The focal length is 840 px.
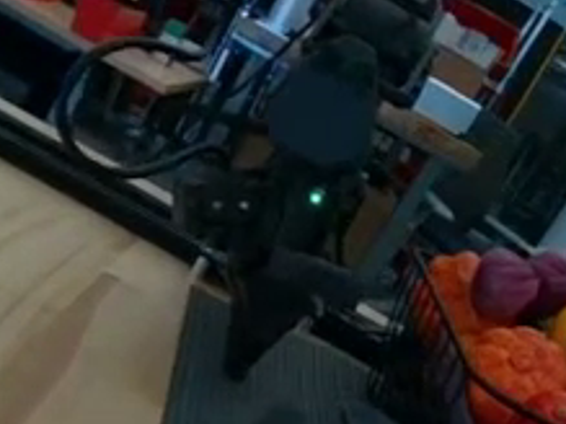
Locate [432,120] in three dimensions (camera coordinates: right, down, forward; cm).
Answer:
(43.5, -26.1, 250.9)

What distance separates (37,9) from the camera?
209.8 cm

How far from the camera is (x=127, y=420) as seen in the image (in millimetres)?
459

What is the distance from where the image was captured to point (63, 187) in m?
0.758

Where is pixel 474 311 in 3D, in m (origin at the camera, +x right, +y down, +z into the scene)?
(0.139, 0.073, 0.611)

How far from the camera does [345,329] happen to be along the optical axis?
76.8 centimetres

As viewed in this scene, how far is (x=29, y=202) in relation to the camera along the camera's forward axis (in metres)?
0.688

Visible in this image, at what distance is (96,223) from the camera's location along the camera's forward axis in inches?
28.73

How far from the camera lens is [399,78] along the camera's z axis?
578 millimetres

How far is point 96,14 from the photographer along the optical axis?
2.146 m

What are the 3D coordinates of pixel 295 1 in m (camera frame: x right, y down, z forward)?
(0.031, -0.549, 2.286)

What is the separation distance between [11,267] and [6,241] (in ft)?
0.134

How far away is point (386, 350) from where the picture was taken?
73.9cm
